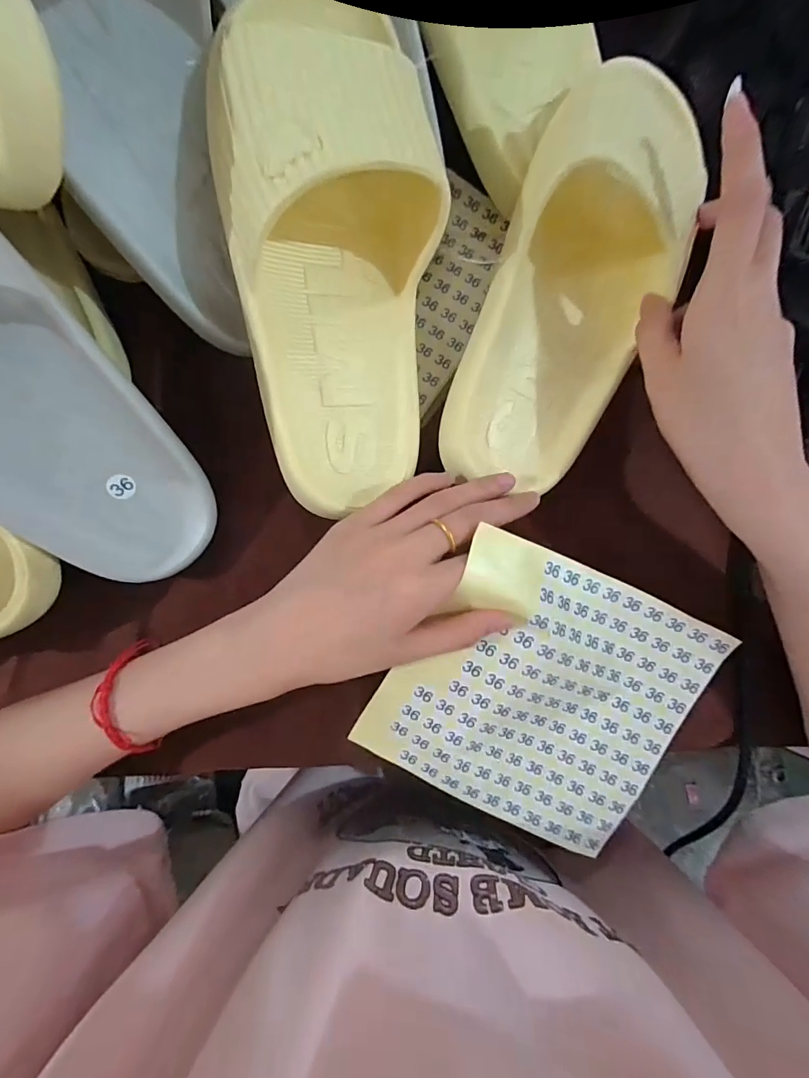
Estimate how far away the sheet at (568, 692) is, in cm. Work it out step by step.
Edge pixels: (392, 669), (636, 803)
True size ≈ 15.5 cm
Apparent size = √((636 − 392)² + (803 − 669)²) = 278 px
Focal length ≈ 460 px
Depth = focal length × true size / apparent size = 460 × 15.5 / 278 = 25.6 cm
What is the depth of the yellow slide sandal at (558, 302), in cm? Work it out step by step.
Edge pixels: (663, 74), (517, 487)
True size ≈ 23.5 cm
Apparent size = √((663 − 517)² + (487 − 74)²) = 438 px
Depth = focal length × true size / apparent size = 460 × 23.5 / 438 = 24.7 cm
